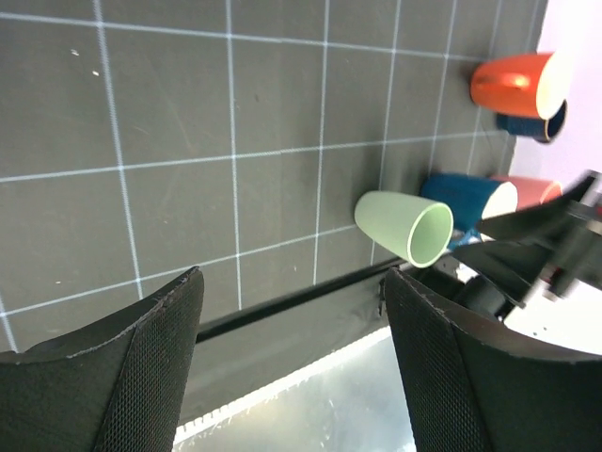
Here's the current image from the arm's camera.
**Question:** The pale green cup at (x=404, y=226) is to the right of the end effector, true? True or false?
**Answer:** True

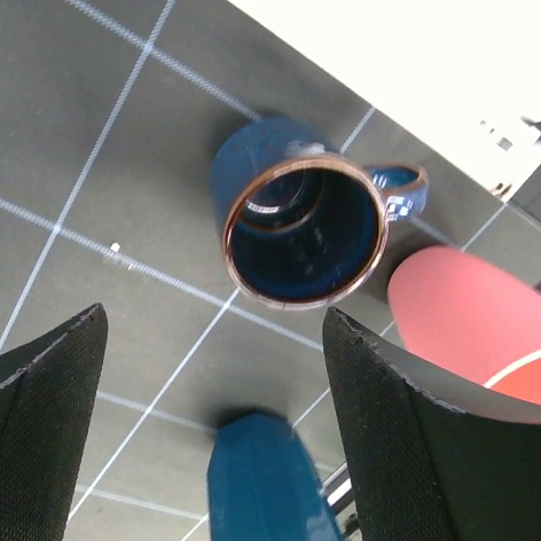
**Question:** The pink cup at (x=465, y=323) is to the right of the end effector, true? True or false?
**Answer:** True

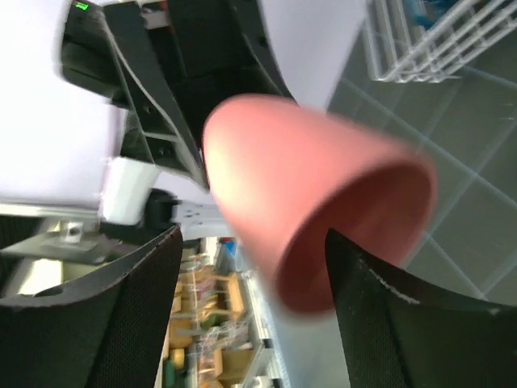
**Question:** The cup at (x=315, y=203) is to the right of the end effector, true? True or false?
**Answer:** True

